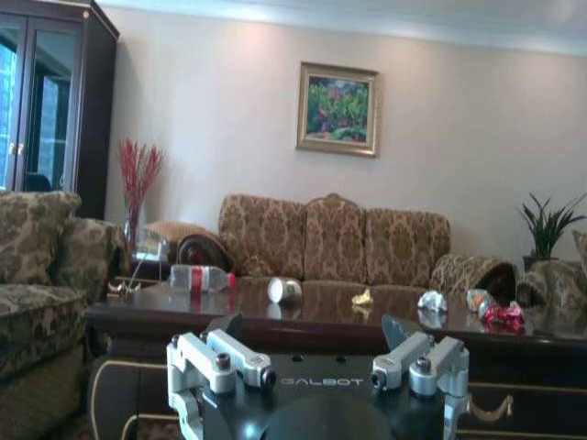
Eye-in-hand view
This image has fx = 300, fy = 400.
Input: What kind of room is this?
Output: It looks like a living room with patterned sofas.
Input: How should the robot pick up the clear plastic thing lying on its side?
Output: Grip it gently around the middle.
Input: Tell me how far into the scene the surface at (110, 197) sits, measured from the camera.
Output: 2.81 meters
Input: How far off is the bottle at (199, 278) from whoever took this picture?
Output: 0.96 meters
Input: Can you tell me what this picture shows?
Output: A robot's two grippers face a dark, glossy table scattered with litter such as a plastic bottle, a cup and crumpled wrappers, with patterned sofas and a framed painting behind.
